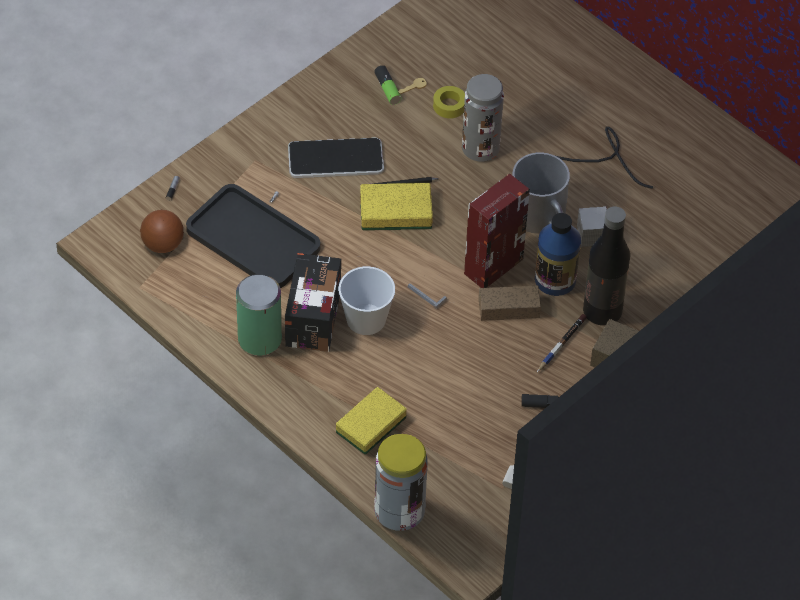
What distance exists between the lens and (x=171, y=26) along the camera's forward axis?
570.9 cm

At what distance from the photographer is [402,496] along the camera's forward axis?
387.8 centimetres

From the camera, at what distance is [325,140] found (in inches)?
172.66

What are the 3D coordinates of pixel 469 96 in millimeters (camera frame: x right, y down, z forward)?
(108, -315, 4270)

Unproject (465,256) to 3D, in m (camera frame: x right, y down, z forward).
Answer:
(0.100, -0.066, 4.203)

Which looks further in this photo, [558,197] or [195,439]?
[195,439]

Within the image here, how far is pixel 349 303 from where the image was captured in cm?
417.5

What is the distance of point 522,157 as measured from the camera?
13.992 ft

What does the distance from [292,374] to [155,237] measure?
30.8 cm

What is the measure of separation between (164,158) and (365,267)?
4.689 feet

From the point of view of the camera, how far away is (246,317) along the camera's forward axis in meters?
4.064

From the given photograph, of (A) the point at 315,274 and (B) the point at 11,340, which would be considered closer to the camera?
(A) the point at 315,274

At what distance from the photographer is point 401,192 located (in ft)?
14.097

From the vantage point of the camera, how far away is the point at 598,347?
4106 millimetres

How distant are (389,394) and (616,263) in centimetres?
38.8

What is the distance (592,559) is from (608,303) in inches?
17.49
